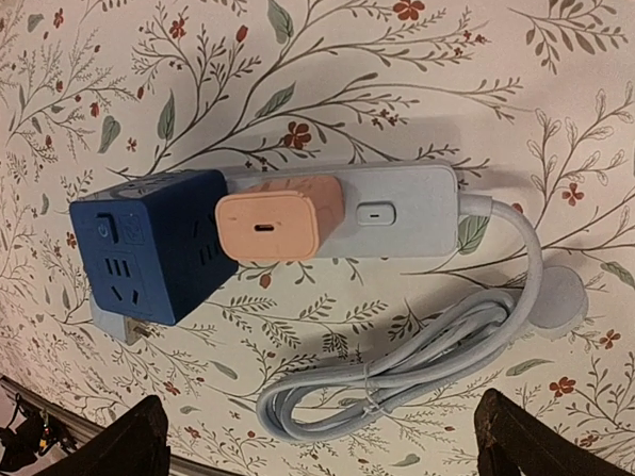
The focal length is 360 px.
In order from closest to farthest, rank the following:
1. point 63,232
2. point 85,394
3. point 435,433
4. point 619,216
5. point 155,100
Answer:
point 619,216 → point 155,100 → point 435,433 → point 63,232 → point 85,394

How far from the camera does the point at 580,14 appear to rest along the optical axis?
12.5 centimetres

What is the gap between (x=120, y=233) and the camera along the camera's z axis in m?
0.14

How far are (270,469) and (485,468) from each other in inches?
11.75

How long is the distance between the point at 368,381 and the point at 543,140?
0.16 m

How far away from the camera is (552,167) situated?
0.516 ft

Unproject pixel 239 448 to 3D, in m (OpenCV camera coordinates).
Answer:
(-0.077, 0.209, 0.314)

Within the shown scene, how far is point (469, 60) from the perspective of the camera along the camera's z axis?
153 millimetres

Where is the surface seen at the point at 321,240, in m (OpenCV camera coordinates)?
(0.001, 0.001, 0.134)

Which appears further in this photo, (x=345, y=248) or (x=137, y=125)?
(x=137, y=125)

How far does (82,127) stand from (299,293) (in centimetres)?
21.4

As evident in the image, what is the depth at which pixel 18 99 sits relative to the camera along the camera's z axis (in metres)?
0.26

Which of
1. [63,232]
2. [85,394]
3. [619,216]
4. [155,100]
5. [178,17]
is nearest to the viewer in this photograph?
[619,216]

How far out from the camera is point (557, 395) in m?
0.20

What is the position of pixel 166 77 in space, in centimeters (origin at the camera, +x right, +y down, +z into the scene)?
(-9.6, -10.2, 20.3)

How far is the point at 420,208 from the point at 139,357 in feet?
0.96

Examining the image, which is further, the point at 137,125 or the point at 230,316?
the point at 230,316

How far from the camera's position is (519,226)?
0.494 ft

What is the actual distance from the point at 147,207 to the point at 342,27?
12.9 centimetres

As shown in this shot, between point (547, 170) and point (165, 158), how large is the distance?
0.23 m

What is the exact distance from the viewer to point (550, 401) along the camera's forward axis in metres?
0.20

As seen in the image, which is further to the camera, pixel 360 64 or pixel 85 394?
pixel 85 394

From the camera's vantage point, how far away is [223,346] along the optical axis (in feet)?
0.87
